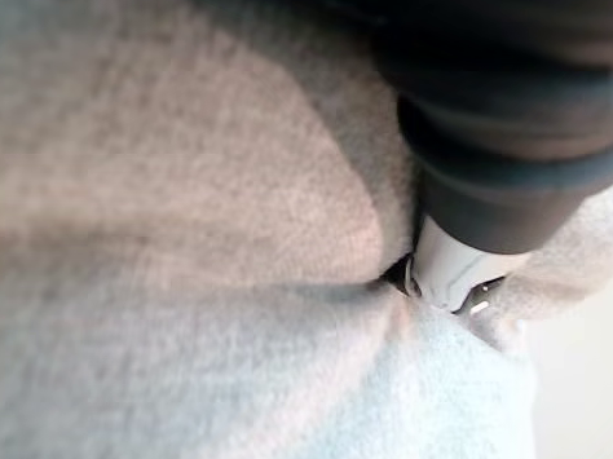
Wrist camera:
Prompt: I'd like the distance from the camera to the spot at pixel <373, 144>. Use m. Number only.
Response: 0.071

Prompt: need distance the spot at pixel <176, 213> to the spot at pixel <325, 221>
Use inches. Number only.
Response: 1.0

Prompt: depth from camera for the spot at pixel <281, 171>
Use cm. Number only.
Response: 6.8

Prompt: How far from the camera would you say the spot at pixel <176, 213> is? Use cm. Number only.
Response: 6.5

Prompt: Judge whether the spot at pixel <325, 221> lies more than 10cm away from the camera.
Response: no

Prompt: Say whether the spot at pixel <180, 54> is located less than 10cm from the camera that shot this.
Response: yes

